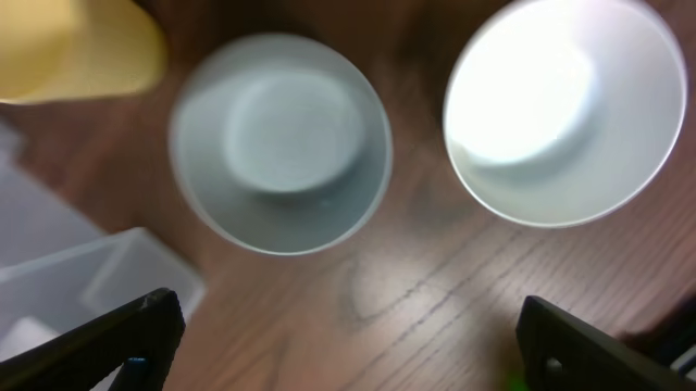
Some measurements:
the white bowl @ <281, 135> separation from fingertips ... 16.4 centimeters
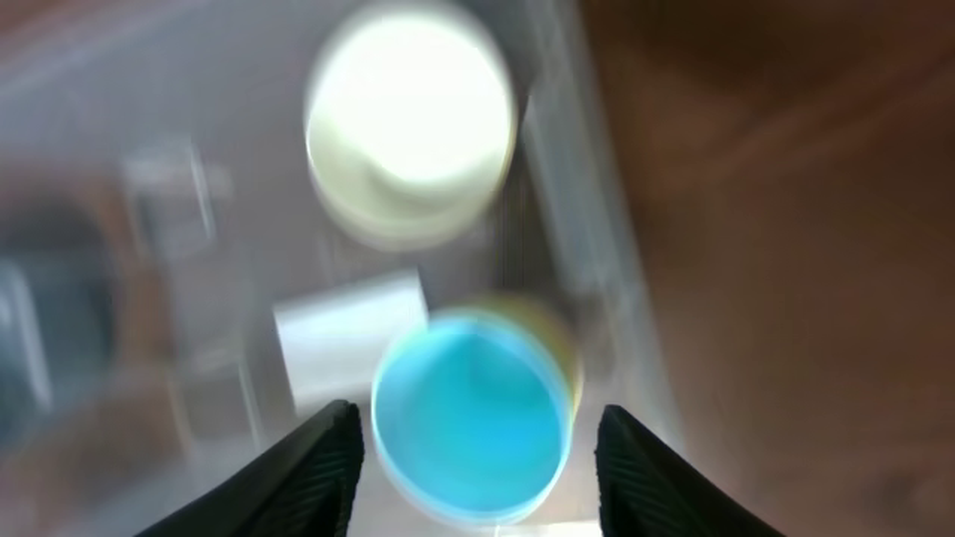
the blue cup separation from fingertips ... 13.3 centimeters
